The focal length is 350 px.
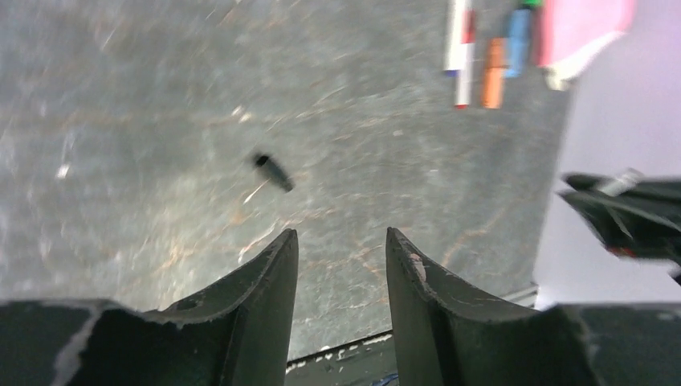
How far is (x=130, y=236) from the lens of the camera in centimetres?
21.5

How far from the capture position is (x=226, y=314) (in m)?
0.065

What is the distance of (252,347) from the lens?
0.237 ft

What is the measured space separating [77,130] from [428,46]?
0.312 meters

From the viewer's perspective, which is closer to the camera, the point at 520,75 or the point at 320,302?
the point at 320,302

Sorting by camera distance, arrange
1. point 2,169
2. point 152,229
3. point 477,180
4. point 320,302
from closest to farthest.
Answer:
point 2,169
point 152,229
point 320,302
point 477,180

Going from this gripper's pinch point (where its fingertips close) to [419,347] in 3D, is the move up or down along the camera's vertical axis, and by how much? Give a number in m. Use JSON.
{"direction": "down", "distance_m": 0.017}

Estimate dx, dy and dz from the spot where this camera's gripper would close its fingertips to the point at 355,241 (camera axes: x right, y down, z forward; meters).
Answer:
(0.011, 0.028, 0.195)

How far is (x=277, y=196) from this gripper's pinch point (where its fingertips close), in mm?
140

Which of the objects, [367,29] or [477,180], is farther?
[477,180]

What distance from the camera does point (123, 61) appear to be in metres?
0.196

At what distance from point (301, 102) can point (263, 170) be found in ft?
0.204

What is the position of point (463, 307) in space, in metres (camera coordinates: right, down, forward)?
(0.024, 0.023, 0.069)

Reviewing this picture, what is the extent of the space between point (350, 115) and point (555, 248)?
1.902 feet

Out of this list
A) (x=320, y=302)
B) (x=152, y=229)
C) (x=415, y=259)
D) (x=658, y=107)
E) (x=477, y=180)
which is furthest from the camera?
(x=658, y=107)

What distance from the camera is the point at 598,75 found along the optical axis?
2.113 ft

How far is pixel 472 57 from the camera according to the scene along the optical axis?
0.413 metres

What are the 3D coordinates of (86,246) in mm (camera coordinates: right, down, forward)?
(-152, 31, 202)

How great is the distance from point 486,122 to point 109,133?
1.382 feet

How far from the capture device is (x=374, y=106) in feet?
1.073

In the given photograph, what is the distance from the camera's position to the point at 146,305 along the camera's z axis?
229 millimetres

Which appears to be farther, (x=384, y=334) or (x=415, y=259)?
(x=384, y=334)

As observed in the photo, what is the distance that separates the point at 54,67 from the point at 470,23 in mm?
379

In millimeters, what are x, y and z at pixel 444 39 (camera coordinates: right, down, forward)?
(106, -167, 373)

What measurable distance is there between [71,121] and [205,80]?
0.258 feet

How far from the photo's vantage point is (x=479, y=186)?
0.481m

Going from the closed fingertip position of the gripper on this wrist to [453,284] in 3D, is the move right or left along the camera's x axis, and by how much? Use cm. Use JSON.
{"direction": "right", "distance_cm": 2.9}
